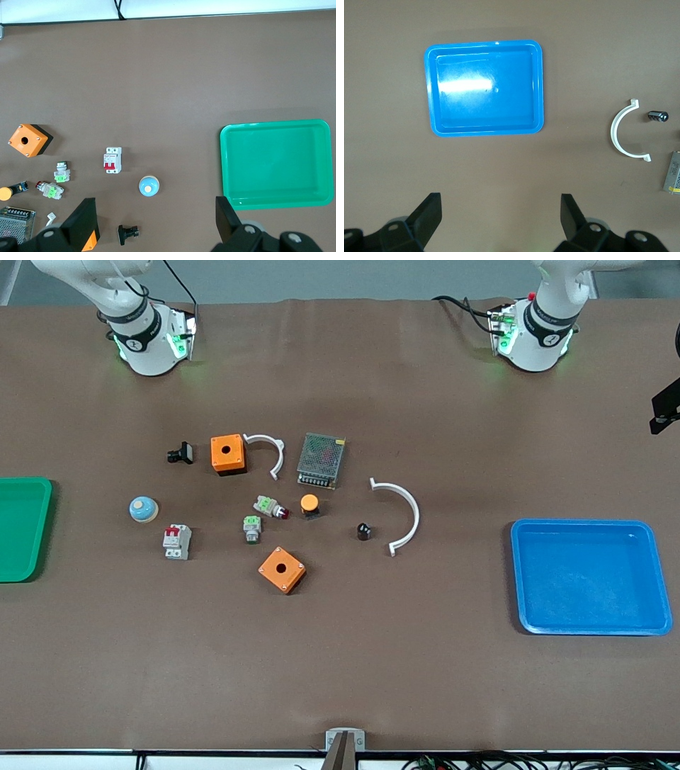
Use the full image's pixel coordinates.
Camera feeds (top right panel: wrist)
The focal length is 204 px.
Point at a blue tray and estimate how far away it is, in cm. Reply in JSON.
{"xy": [433, 105], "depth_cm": 59.6}
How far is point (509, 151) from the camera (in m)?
0.638
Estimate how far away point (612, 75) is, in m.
0.600
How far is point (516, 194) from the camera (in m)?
0.659
